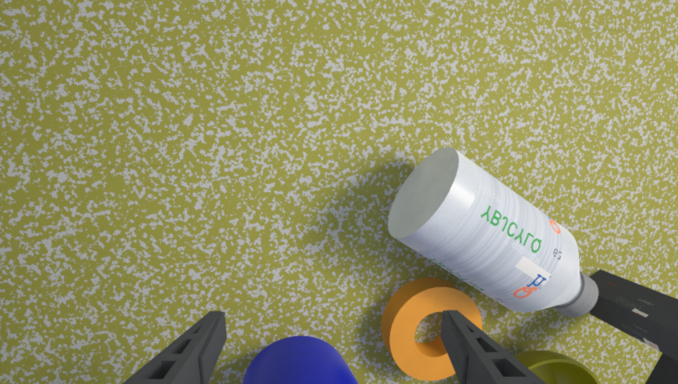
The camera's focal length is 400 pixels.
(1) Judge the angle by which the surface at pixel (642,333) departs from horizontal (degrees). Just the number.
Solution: 90
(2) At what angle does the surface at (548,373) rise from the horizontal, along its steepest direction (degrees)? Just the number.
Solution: 1
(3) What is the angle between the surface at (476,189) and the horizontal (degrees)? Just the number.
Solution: 29
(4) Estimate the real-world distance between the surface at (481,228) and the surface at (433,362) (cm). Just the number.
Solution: 11.1
